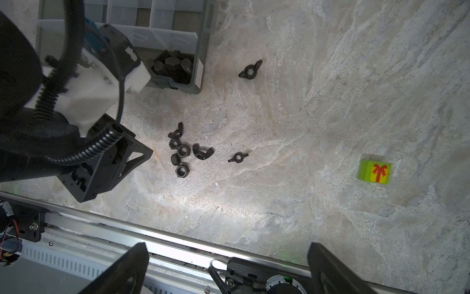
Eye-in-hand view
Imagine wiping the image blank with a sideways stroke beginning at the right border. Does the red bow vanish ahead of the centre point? yes
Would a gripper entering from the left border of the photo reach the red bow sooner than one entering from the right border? no
